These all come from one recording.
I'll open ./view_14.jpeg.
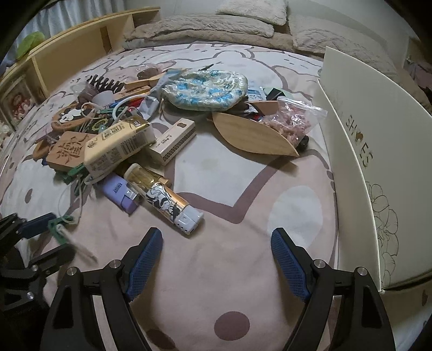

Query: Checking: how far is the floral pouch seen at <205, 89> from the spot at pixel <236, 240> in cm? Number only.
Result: 17.0
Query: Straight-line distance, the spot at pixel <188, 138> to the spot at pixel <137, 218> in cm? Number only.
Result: 9.9
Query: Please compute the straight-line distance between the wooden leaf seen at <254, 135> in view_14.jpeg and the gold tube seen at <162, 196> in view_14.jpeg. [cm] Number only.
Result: 9.9
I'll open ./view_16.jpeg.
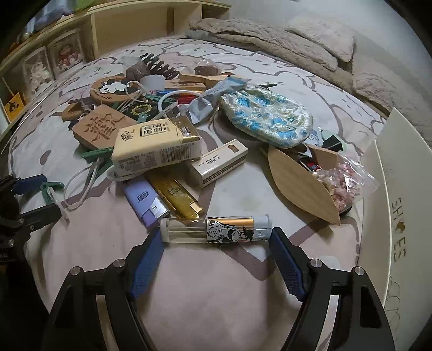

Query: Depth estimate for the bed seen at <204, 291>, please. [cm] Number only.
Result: 9.6
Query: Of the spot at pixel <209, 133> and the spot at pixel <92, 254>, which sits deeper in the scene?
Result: spot at pixel <209, 133>
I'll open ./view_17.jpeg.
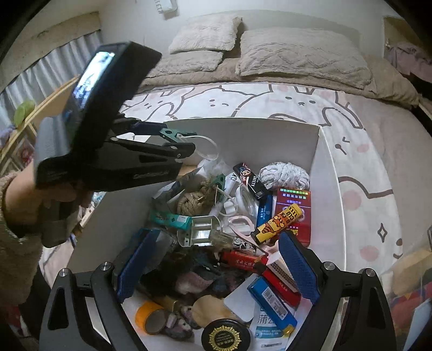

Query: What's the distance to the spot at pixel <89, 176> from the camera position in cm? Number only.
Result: 8.6
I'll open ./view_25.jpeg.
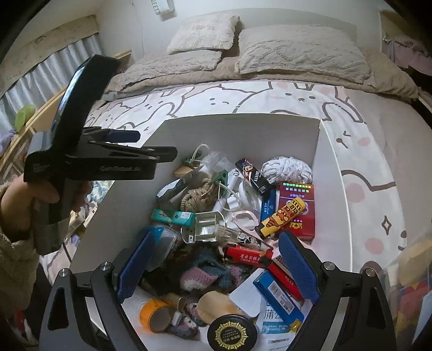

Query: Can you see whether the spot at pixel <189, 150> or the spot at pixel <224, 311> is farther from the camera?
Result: spot at pixel <189, 150>
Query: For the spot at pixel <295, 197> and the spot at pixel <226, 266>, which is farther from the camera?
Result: spot at pixel <295, 197>
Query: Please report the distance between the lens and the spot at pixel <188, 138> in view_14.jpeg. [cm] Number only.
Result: 17.4
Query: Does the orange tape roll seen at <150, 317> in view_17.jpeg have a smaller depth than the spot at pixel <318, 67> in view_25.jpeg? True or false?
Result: True
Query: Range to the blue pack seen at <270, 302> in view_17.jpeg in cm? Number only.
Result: 13.4
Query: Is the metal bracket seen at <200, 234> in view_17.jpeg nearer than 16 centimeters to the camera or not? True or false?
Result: False
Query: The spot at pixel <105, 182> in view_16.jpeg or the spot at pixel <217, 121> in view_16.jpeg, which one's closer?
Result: spot at pixel <105, 182> in view_16.jpeg
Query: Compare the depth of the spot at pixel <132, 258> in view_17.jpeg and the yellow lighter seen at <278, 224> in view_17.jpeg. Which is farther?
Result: yellow lighter seen at <278, 224> in view_17.jpeg
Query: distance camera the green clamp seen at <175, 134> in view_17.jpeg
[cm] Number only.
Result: 21.3
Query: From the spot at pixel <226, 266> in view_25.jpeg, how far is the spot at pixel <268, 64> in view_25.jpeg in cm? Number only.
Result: 76.2
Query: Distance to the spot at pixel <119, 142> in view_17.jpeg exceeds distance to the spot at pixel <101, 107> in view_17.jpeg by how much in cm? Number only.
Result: 4.7
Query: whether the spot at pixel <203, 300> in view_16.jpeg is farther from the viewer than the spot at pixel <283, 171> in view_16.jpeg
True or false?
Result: False
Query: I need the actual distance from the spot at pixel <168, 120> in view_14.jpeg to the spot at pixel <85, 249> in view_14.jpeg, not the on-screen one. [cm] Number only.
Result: 18.3
